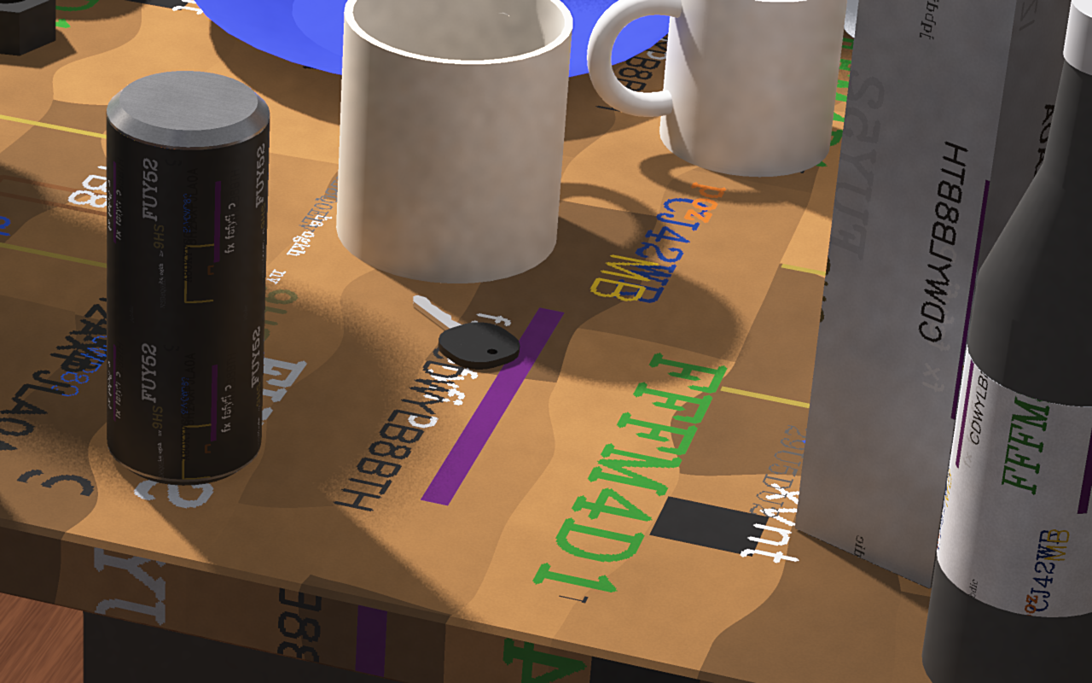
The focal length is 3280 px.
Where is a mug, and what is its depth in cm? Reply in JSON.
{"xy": [452, 135], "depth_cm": 122.0}
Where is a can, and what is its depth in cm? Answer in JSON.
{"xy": [186, 276], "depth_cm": 106.9}
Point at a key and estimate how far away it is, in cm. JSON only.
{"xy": [471, 340], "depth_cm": 120.7}
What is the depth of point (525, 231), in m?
1.254
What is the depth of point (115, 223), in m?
1.073
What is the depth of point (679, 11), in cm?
133.4
